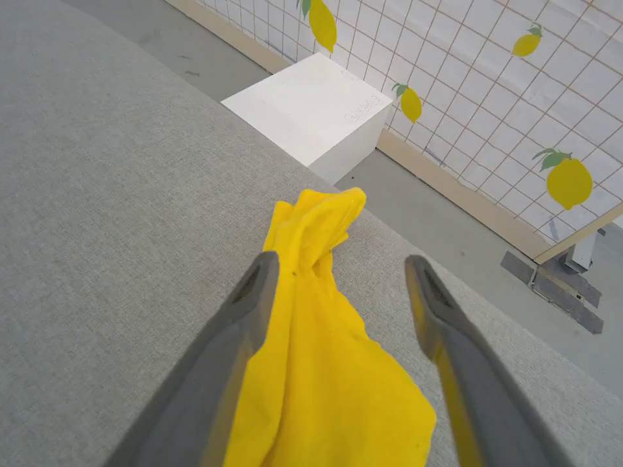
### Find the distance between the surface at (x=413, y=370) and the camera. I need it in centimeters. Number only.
19.5

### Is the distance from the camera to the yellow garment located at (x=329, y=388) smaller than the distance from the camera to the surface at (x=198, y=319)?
yes

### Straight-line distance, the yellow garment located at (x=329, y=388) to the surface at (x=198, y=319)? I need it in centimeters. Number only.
8.5

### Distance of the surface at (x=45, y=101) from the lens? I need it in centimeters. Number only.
26.4

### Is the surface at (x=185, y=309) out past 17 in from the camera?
no

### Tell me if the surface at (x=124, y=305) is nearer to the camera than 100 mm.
no

